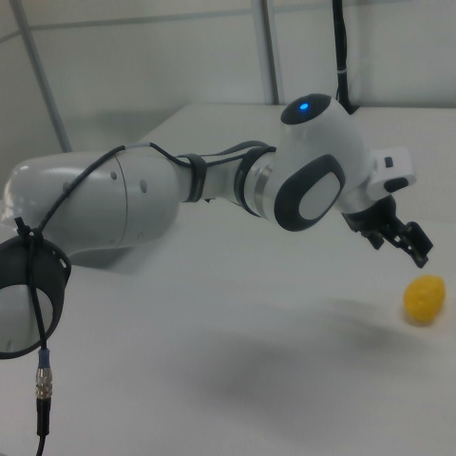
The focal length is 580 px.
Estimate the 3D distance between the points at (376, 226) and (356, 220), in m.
0.03
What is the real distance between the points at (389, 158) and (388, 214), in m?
0.09
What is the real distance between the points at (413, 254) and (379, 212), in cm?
10.0
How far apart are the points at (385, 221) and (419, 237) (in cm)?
5.6
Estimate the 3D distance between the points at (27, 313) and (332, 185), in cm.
41.3
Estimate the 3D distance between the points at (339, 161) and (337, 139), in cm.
3.3
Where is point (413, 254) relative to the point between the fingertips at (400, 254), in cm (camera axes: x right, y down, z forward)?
-0.2, -0.3, -7.3
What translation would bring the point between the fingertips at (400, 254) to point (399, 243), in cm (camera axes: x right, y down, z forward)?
-2.3, -1.9, -7.2
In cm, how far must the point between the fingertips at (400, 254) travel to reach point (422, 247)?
8.6
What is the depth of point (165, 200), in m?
0.63
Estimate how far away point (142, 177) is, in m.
0.62
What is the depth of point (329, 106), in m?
0.74
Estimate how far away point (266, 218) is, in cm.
78.4
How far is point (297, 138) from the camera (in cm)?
73.9
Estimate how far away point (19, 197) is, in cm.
57.9
